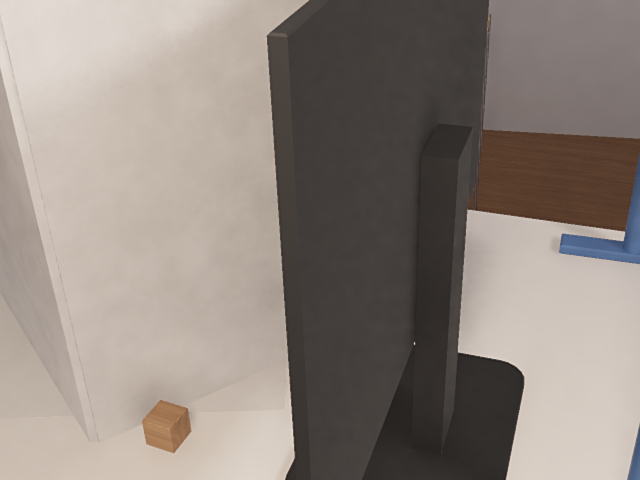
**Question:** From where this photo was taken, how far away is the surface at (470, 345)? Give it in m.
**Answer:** 0.828

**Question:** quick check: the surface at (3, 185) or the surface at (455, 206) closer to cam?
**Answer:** surface at (455, 206)

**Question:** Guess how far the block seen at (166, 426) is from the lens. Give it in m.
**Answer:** 0.704

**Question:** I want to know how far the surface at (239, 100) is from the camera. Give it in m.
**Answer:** 0.661

